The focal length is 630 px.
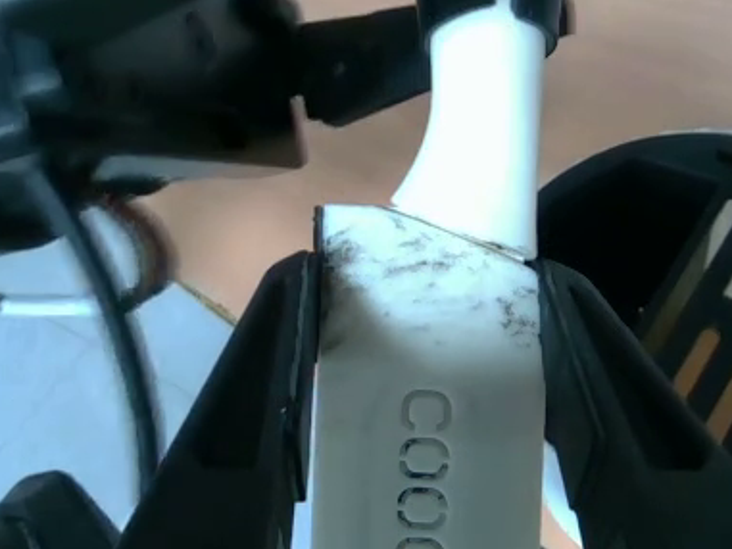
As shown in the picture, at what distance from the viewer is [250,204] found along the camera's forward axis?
0.627 metres

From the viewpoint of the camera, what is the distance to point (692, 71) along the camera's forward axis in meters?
0.515

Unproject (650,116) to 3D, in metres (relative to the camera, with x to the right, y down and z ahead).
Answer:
(0.229, -0.128, 0.507)

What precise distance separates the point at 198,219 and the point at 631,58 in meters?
0.431

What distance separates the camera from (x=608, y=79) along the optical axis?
0.544 metres

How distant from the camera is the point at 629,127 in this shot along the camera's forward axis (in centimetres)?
50.8

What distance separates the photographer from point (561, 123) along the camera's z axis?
0.535m

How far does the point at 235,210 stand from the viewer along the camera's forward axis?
63.0 cm

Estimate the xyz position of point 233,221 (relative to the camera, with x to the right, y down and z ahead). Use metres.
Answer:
(-0.130, -0.051, 0.623)

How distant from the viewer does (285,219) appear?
23.53 inches

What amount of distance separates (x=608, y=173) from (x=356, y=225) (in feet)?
0.568

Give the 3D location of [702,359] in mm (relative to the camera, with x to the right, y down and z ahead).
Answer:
(116, 30, 214)

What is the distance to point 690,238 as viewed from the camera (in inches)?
9.29

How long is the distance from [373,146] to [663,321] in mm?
415

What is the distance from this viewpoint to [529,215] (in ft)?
0.413
